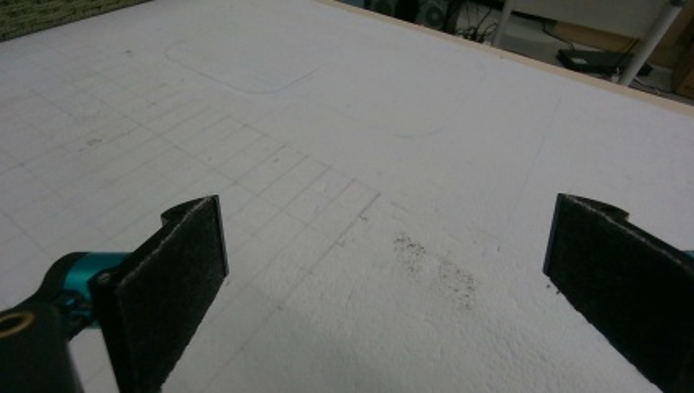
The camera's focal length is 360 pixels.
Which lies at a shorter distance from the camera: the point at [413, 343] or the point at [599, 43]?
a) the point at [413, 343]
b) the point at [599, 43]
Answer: a) the point at [413, 343]
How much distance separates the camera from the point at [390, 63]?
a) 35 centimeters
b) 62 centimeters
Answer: a) 35 centimeters
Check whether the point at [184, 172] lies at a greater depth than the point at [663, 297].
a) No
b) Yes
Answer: b) Yes
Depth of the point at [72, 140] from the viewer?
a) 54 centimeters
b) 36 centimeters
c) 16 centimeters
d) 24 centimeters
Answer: d) 24 centimeters
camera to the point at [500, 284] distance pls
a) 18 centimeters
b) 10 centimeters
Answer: a) 18 centimeters
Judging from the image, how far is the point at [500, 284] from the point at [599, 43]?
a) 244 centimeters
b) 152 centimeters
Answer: a) 244 centimeters
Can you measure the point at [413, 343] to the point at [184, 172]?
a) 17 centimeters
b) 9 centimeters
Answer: a) 17 centimeters
